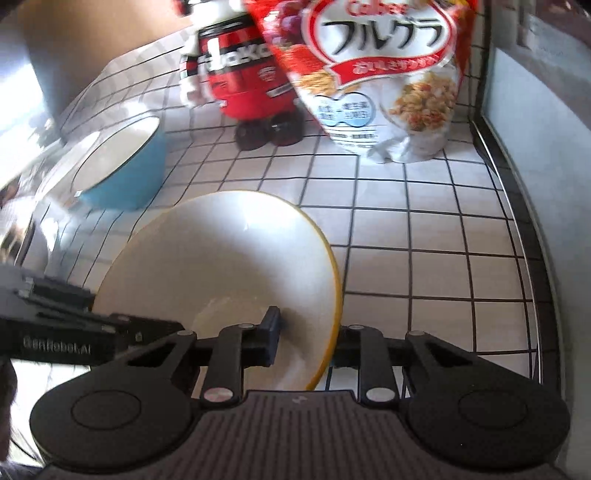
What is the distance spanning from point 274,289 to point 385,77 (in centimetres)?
19.3

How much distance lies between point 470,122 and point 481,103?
0.04 m

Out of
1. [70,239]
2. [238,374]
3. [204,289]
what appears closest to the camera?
[238,374]

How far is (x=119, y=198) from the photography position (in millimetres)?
260

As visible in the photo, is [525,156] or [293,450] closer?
[293,450]

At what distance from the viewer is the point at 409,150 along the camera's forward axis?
24.0 cm

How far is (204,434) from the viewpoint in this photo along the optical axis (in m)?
0.04

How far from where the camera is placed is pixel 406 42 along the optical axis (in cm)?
17.8

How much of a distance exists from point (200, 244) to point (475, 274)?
0.20 metres

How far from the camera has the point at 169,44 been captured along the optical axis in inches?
11.68

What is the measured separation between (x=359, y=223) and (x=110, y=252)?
275 mm

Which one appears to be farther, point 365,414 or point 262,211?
point 262,211

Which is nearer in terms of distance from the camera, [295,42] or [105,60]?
[295,42]

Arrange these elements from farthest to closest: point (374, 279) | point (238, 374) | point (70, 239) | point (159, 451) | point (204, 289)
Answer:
point (70, 239), point (374, 279), point (204, 289), point (238, 374), point (159, 451)

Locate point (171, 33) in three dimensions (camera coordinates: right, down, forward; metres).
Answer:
(-0.193, -0.323, 0.285)

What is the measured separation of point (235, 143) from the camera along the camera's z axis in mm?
335

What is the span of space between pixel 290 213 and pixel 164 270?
0.09 metres

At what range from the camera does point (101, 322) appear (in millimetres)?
109

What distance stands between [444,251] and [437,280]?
1.05 inches

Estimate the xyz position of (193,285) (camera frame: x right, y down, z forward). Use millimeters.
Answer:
(-69, 24, 168)

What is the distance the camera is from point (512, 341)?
141mm

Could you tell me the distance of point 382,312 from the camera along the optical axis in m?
0.18

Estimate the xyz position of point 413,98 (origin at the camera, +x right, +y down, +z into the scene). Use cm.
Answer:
(10.0, -13.2, 20.2)
